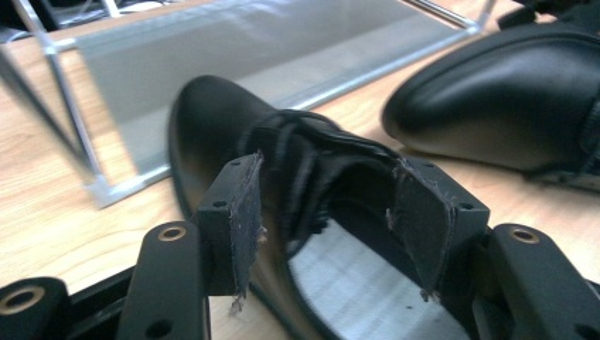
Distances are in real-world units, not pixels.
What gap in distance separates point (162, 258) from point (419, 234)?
69mm

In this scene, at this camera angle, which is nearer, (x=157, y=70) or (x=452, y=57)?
(x=452, y=57)

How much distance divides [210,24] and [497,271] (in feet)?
1.454

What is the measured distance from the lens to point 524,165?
0.245 meters

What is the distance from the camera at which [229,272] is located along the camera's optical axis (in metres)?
0.075

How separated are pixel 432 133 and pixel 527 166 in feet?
0.282

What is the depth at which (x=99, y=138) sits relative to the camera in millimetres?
281

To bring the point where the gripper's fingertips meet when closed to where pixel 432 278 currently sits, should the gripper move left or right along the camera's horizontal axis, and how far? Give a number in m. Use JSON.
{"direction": "right", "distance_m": 0.026}

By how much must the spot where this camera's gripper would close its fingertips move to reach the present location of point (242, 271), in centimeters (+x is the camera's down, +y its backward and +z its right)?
(1.9, 3.3, -2.5)

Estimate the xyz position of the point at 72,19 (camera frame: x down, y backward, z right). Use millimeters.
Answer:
(-725, -1462, -1091)

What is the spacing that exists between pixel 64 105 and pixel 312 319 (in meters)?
0.326

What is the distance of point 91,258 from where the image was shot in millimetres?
210

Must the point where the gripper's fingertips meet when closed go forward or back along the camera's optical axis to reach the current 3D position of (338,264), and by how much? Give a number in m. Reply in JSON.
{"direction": "forward", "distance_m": 0.090}

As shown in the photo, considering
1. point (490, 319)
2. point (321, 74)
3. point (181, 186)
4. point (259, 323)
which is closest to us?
point (490, 319)

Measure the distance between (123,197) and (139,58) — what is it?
204mm

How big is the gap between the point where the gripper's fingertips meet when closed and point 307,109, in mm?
206

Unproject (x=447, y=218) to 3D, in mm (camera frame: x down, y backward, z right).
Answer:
(12, -76, 36)

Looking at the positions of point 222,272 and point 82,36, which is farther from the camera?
point 82,36

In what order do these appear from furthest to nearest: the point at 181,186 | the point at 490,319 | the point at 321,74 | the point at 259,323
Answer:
the point at 321,74 → the point at 181,186 → the point at 259,323 → the point at 490,319

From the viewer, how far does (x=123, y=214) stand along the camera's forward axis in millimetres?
231

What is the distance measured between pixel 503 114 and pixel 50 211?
1.130 feet

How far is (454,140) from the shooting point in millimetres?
237

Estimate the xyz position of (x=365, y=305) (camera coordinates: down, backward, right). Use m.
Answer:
(0.083, -0.188, 0.040)

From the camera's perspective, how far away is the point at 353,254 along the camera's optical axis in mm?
209

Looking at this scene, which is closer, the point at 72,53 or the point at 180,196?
the point at 180,196

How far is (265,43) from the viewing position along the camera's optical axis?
387 millimetres

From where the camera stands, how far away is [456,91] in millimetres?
215
